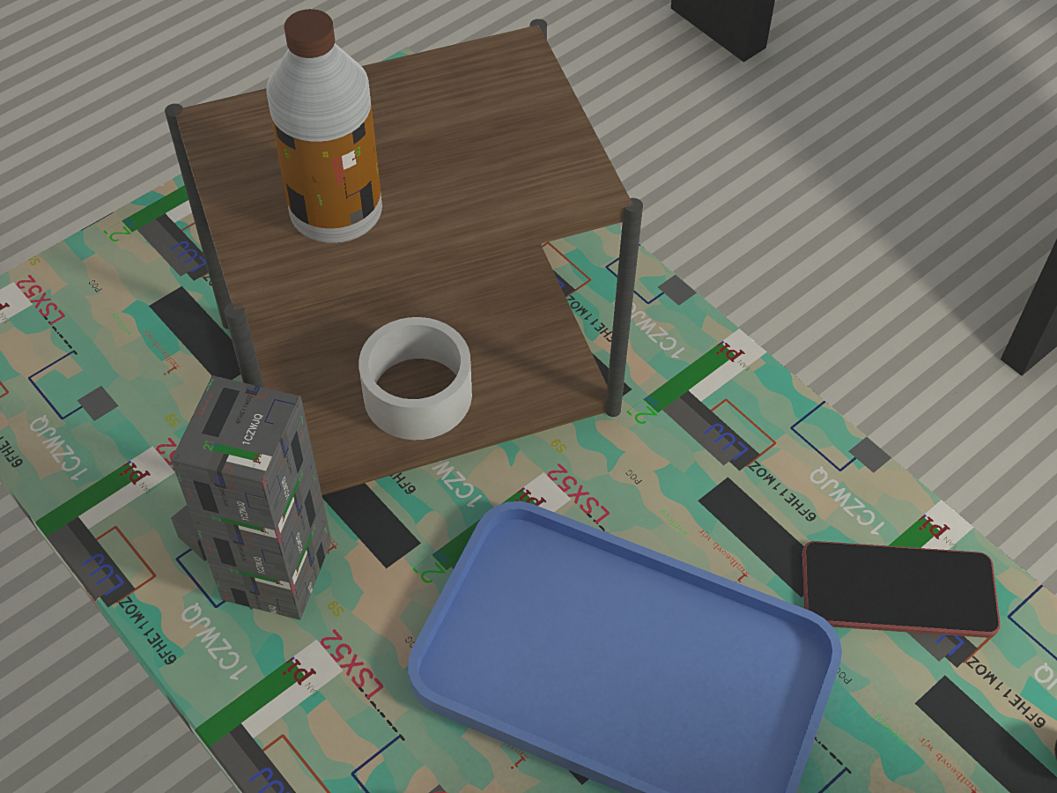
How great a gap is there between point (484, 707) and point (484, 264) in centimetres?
42.1

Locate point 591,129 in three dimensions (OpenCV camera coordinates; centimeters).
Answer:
(4.7, -19.8, 107.7)

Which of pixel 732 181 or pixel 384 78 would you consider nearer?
pixel 384 78

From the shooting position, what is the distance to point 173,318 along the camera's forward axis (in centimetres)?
130.3

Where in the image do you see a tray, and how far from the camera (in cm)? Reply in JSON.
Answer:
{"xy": [623, 660], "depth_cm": 111.5}

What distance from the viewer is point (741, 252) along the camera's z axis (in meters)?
2.31

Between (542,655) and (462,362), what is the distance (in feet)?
0.82

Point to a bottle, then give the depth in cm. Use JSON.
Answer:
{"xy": [324, 133], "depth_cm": 92.6}

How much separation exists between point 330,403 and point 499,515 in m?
0.18

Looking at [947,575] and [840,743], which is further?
[947,575]

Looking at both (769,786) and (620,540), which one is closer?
(769,786)

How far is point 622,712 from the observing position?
1091mm

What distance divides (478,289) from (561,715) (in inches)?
15.93

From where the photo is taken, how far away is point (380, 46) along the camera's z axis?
2.57 metres

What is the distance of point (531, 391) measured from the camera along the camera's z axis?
4.073 feet

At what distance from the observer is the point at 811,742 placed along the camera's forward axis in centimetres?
106.1

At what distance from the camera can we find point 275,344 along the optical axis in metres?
1.27

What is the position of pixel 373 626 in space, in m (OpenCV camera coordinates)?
(-0.121, 0.179, 1.133)

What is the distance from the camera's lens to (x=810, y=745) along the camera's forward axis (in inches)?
41.71
